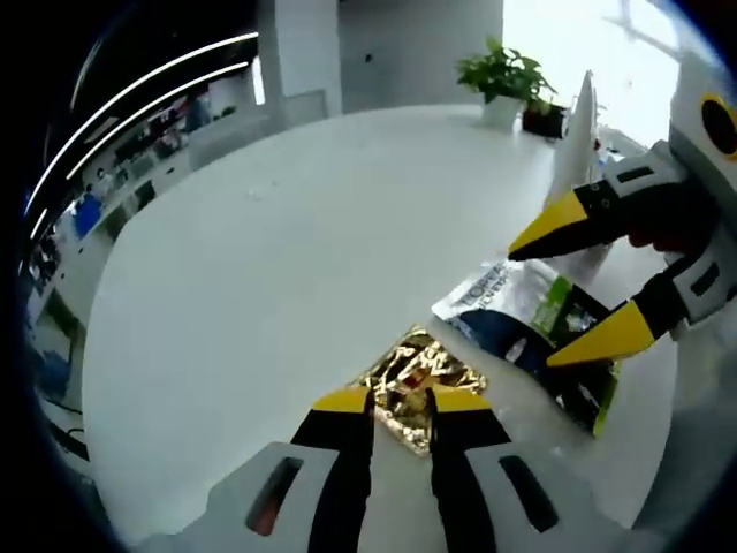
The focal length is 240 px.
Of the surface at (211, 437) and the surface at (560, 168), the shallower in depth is the surface at (211, 437).
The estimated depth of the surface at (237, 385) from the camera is 13.5 cm.
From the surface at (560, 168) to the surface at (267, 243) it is 28.7 cm.
